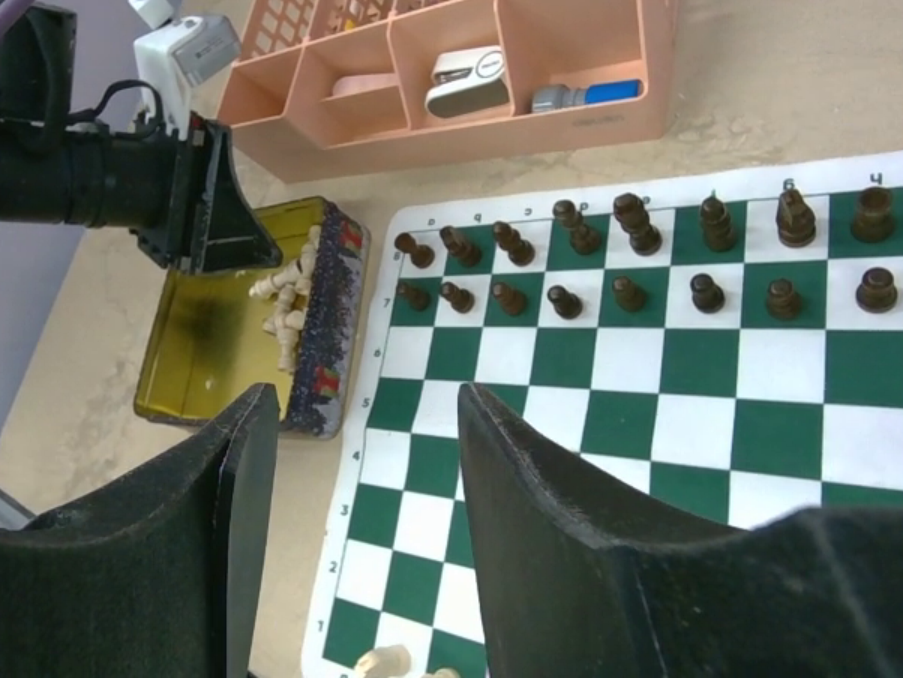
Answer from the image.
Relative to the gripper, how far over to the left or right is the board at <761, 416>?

191 millimeters to the right

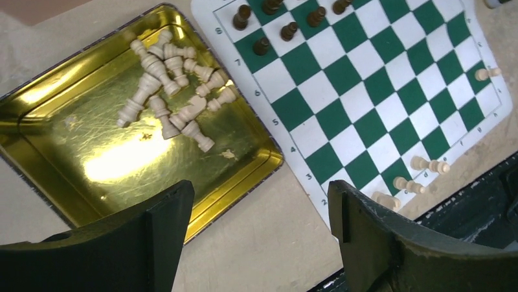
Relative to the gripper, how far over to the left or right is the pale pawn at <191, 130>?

75 millimeters to the left

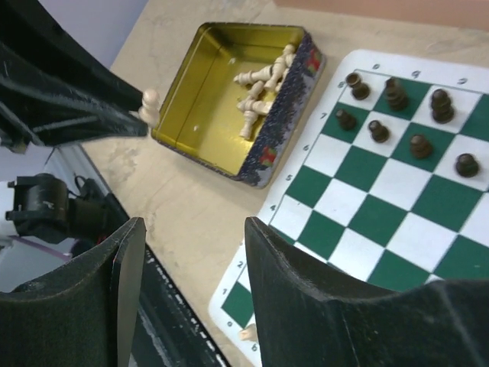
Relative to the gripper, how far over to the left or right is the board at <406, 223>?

178 millimeters to the right

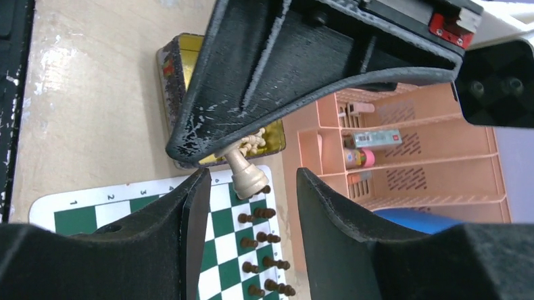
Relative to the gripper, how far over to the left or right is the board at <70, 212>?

190 millimeters to the left

